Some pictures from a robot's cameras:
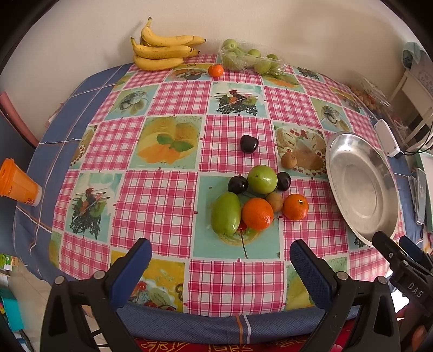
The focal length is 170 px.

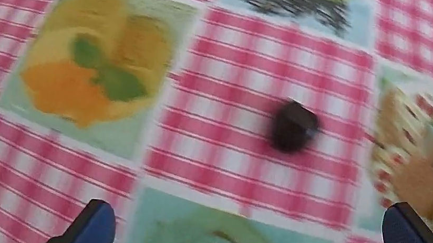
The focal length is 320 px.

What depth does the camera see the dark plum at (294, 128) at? approximately 17.0 cm
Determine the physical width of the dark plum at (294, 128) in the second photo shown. approximately 2.7 cm
